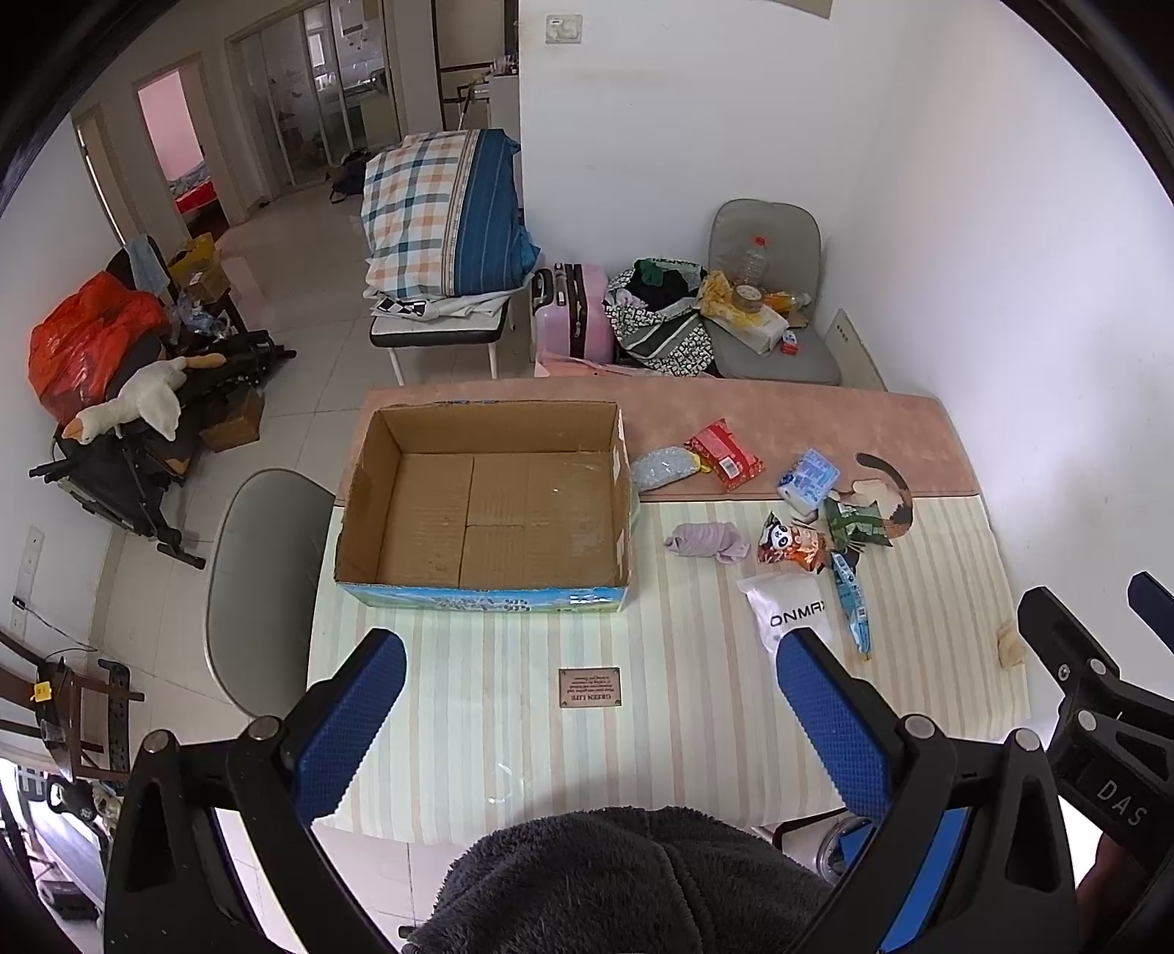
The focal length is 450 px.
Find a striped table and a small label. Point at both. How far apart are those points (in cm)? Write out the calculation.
Striped table: pixel (513, 734), depth ≈ 38.6 cm
Small label: pixel (588, 686), depth ≈ 41.2 cm
Gap across the image ≈ 8.5 cm
Depth gap = 41.2 − 38.6 = 2.6 cm
Total distance = √(gap across the image² + depth gap²) = √(8.5² + 2.6²) = 8.9 cm
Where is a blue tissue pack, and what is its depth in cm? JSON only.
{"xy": [807, 481], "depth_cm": 52.2}
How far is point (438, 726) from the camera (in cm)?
38.5
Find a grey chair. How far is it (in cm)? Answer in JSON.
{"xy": [257, 579], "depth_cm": 41.4}
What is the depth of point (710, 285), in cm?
112.5
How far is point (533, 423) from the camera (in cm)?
50.2
